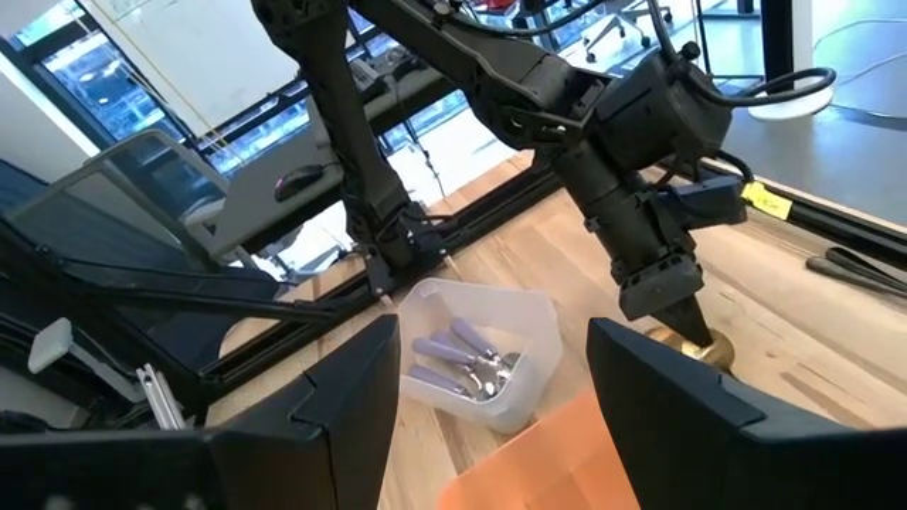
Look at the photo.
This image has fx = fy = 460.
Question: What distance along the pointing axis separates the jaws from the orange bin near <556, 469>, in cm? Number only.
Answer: 19.0

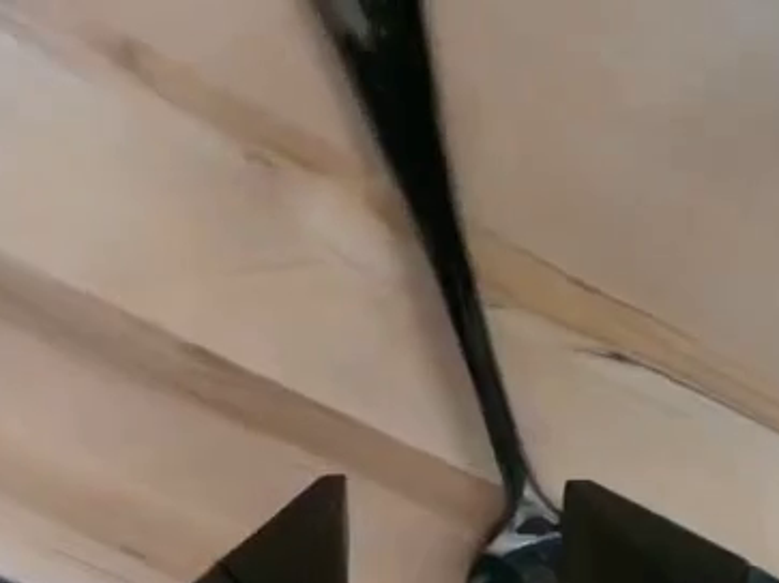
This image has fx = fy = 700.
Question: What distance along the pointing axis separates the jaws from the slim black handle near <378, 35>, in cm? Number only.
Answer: 0.6

